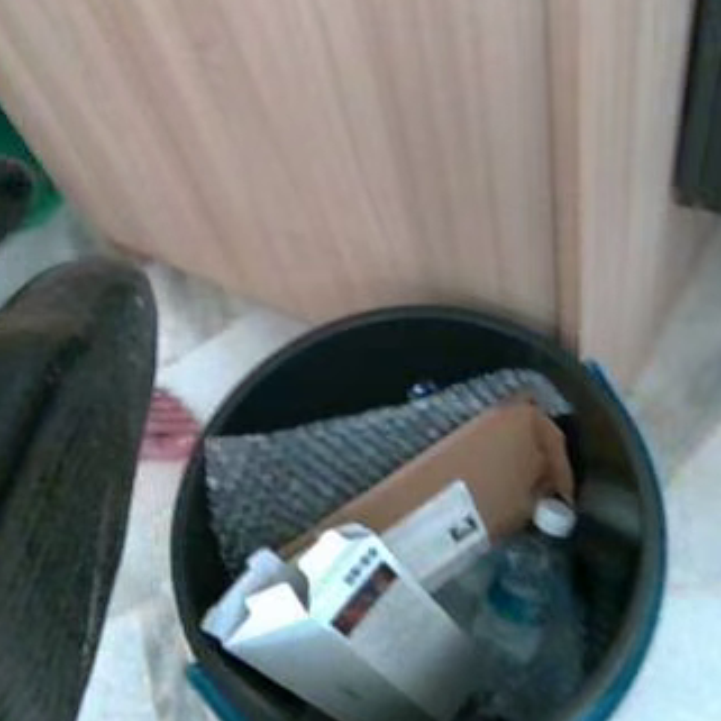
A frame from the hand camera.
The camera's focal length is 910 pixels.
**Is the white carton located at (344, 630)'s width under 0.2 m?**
yes

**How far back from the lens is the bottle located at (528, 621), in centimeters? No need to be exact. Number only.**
62

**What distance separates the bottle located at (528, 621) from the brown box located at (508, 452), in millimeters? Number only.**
119

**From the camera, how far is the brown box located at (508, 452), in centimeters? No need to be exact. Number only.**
61

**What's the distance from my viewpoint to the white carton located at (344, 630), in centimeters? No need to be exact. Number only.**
52

